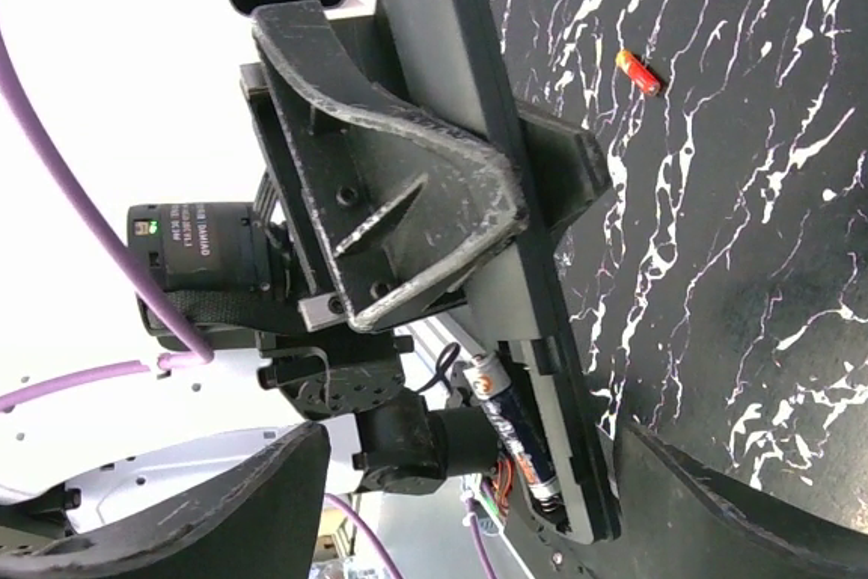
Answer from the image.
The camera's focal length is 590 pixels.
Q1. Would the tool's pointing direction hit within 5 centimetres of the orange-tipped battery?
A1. No

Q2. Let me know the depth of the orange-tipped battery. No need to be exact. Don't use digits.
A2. Thirty-nine centimetres

